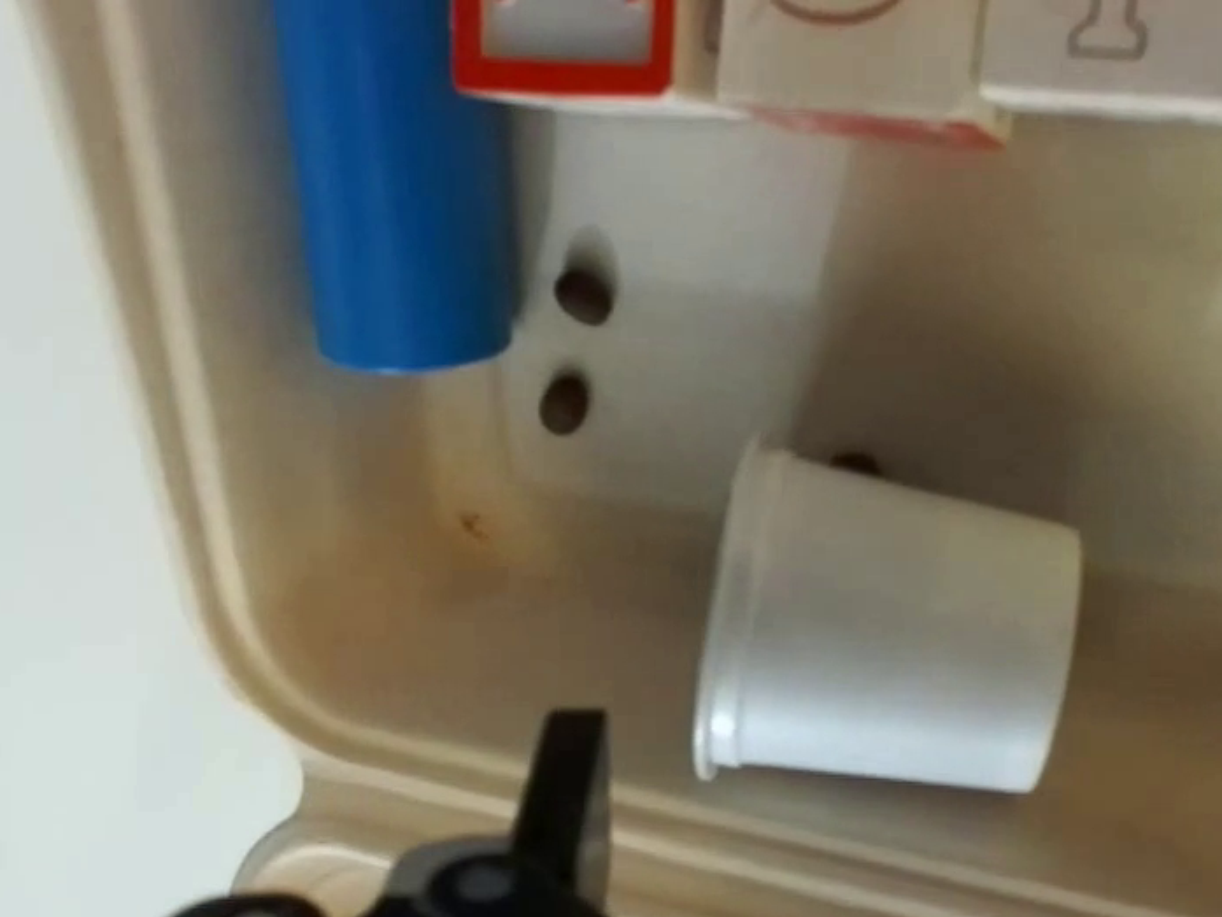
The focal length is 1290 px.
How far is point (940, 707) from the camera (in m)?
0.158
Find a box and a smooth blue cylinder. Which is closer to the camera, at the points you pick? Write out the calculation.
Box: pixel (1122, 58), depth ~ 13.2 cm
Smooth blue cylinder: pixel (397, 142), depth ~ 17.7 cm
Comparison: 13.2 < 17.7
Answer: box
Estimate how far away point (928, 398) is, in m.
0.187
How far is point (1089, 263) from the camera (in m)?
0.171
